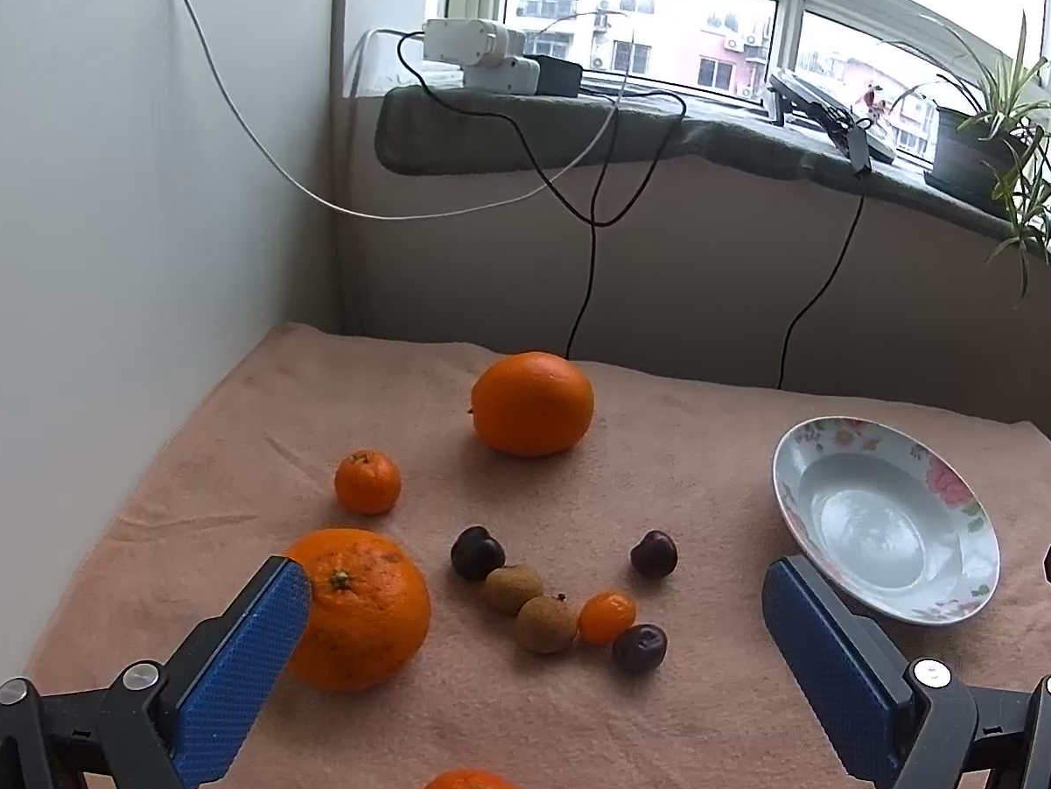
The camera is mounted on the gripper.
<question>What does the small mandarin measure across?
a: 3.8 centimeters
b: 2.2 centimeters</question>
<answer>a</answer>
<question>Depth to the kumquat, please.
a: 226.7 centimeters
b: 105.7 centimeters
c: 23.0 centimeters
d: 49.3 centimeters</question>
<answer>c</answer>
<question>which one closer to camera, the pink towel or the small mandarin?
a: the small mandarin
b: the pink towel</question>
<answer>b</answer>
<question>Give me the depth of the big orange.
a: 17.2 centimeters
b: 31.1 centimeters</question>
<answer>b</answer>
